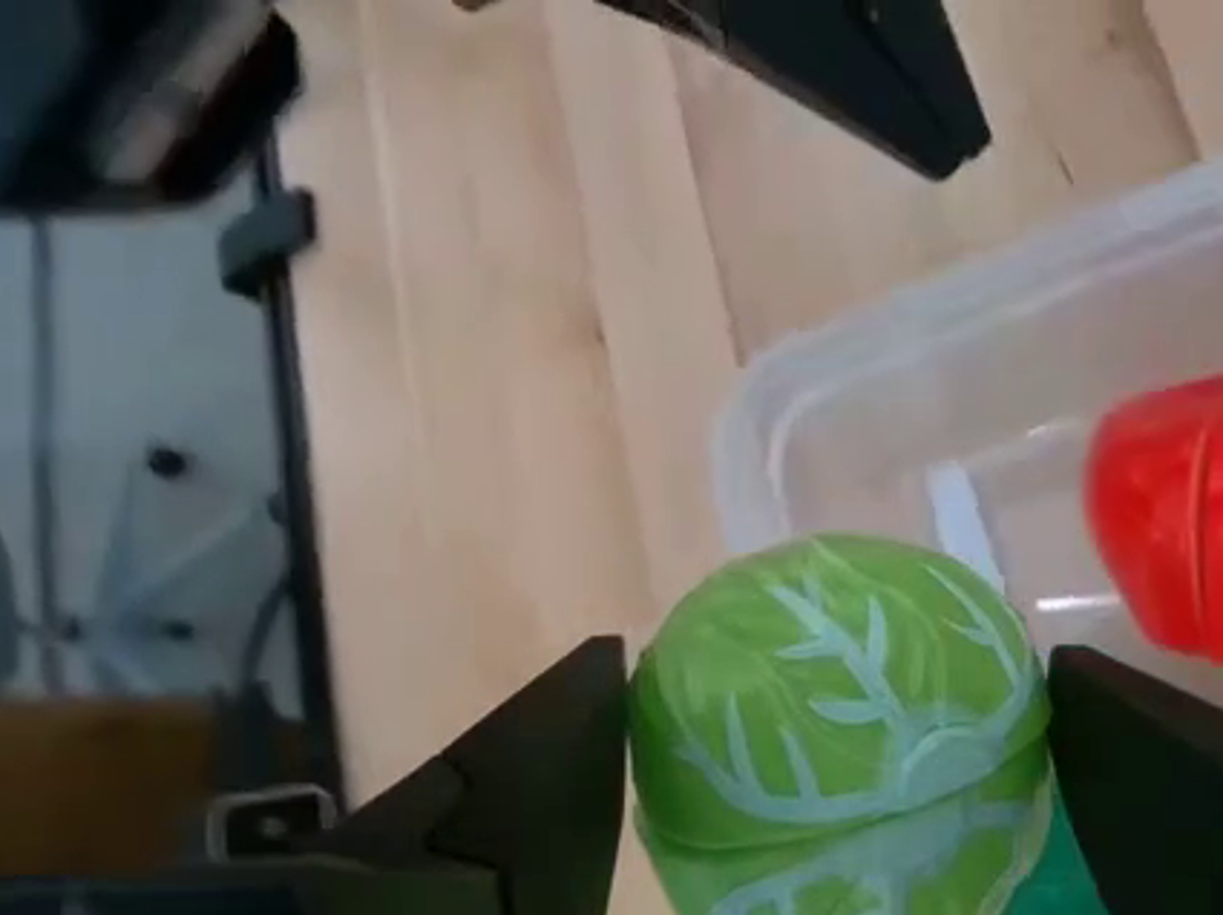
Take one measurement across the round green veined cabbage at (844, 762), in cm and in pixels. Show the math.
Real size ≈ 4.4 cm
Endpoints: (633, 778), (1049, 747)
Size in the image = √((1049 − 633)² + (778 − 747)²) = 417 px
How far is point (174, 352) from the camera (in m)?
0.443
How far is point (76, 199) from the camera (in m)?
0.122
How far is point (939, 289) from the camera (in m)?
0.193
